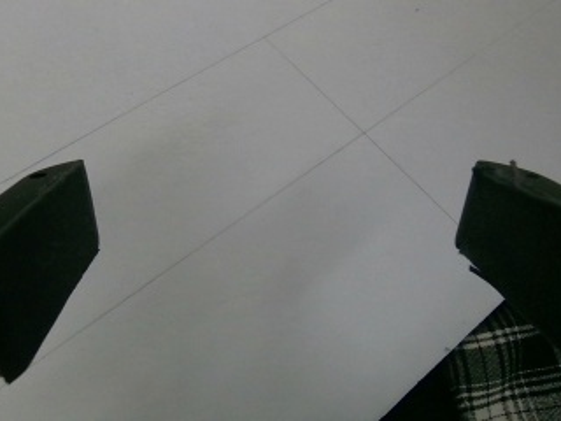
Less than 46 cm between the lens and the surface at (81, 127)? Return a boolean.
true
Measured from the camera, is the surface at (65, 244) farther than the surface at (125, 102)? Return a boolean.
false
distance camera the surface at (14, 114)
Use a full sentence.
The distance from the camera to the surface at (14, 114) is 20.4 cm.
Tell me how far into the scene the surface at (242, 69) sits, measured from the camera. Use a full sentence.
Relative to the camera, the surface at (242, 69) sits at a depth of 23.1 cm.
Now determine: the surface at (177, 78) or the surface at (156, 367), which is farther from the camera? Use a full sentence.
From the camera's viewpoint, the farther of the surface at (177, 78) and the surface at (156, 367) is the surface at (177, 78).
How far do you reckon the surface at (156, 367) is from the surface at (242, 69)? Use a full sentence.
The actual distance between the surface at (156, 367) and the surface at (242, 69) is close to 17.3 cm.
Using depth, how far is the surface at (125, 102) from the surface at (14, 114)? Use a full sentence.
The actual distance between the surface at (125, 102) and the surface at (14, 114) is close to 6.3 cm.
